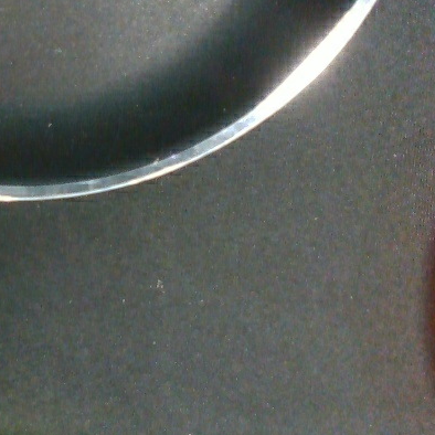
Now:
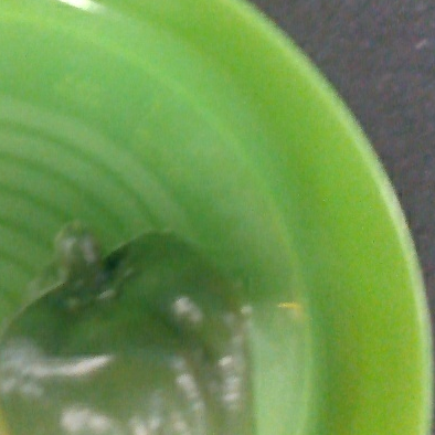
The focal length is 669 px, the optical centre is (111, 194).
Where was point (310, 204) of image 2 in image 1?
out of view
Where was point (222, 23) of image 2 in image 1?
out of view
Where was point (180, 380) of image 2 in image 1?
out of view
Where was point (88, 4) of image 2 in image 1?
out of view
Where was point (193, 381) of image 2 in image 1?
out of view
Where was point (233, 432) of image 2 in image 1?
out of view
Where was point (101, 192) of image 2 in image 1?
out of view
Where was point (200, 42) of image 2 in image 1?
out of view
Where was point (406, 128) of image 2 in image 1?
out of view
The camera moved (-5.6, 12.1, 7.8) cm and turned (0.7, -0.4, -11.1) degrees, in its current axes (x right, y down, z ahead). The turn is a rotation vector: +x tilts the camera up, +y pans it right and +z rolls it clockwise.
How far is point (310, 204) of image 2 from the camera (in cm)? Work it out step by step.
In image 1: out of view, so can't triangulate
Depth ~ 14.0 cm
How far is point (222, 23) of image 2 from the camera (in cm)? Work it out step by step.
In image 1: out of view, so can't triangulate
Depth ~ 13.3 cm
